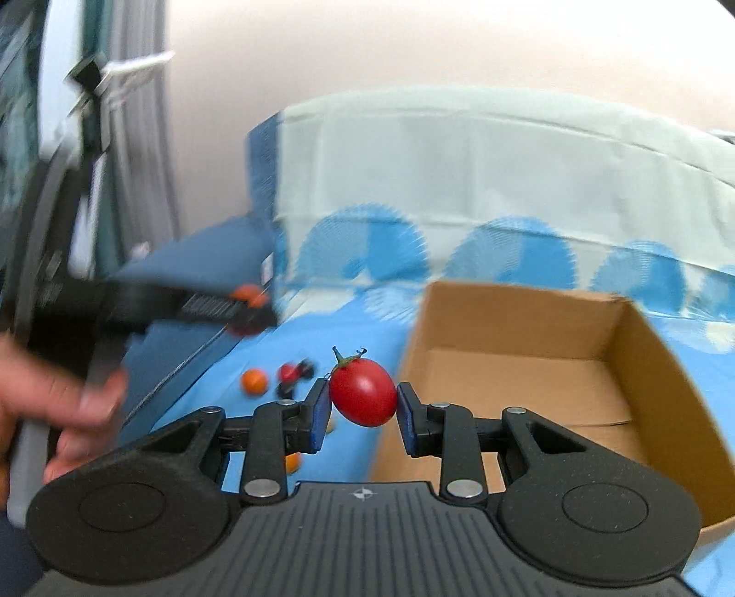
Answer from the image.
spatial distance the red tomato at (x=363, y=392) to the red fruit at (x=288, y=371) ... 35.0 centimetres.
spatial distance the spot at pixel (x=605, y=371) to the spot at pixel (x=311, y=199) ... 61.0 centimetres.
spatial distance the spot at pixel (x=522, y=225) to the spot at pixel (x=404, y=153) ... 26.3 centimetres.
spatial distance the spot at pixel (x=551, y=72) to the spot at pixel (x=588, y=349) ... 64.2 centimetres.
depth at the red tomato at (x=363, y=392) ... 13.0 centimetres.
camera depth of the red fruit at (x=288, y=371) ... 46.0 centimetres.
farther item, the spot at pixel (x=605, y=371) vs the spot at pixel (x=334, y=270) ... The spot at pixel (x=334, y=270).
